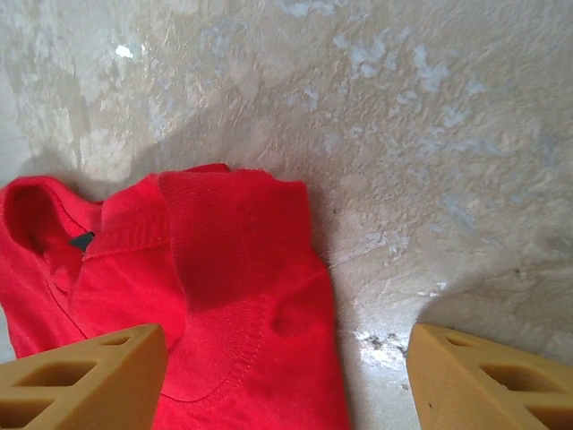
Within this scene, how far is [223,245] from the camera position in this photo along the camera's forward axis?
0.093 m

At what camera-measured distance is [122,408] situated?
7.2 centimetres

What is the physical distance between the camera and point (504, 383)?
72mm

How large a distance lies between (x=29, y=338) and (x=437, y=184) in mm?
254

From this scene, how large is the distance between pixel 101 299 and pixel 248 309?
0.063 meters

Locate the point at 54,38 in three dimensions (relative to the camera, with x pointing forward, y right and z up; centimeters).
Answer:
(15.4, -10.1, 7.7)

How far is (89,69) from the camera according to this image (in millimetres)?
145

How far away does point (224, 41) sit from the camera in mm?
101

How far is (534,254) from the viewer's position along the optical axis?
0.071m

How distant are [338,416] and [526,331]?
0.197 ft

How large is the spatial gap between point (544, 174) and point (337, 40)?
0.171 feet

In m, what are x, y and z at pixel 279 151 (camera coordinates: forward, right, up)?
(0.101, -0.001, 0.017)

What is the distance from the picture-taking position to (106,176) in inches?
6.36

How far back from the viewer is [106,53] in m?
0.135

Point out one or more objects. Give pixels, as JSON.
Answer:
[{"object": "small dark tag", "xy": [82, 240]}]

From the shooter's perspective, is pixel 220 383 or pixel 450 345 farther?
pixel 220 383

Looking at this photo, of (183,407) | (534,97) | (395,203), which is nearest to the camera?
(534,97)

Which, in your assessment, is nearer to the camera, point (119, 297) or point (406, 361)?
point (406, 361)
